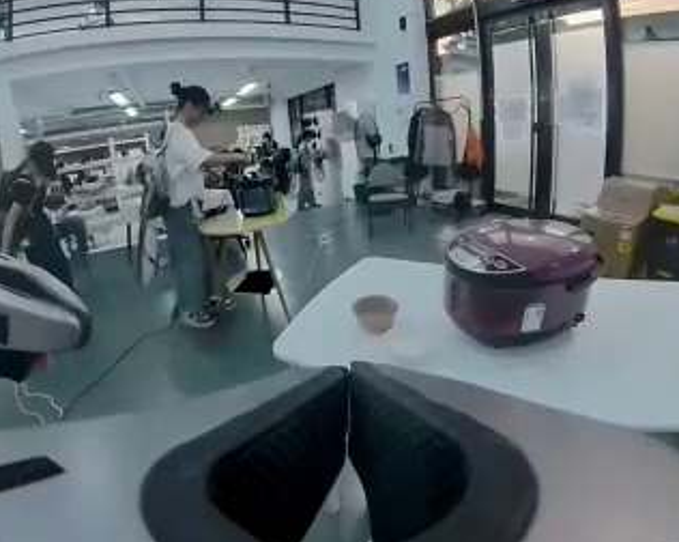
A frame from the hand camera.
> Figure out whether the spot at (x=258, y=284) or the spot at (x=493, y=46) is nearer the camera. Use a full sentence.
Depth-wise, of the spot at (x=493, y=46) and the spot at (x=258, y=284), the nearer is the spot at (x=258, y=284).
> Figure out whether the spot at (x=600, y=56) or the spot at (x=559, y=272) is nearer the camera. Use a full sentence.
Depth-wise, of the spot at (x=559, y=272) and the spot at (x=600, y=56), the nearer is the spot at (x=559, y=272).
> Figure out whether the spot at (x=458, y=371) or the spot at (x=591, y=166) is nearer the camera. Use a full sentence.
Depth-wise, of the spot at (x=591, y=166) and the spot at (x=458, y=371), the nearer is the spot at (x=458, y=371).
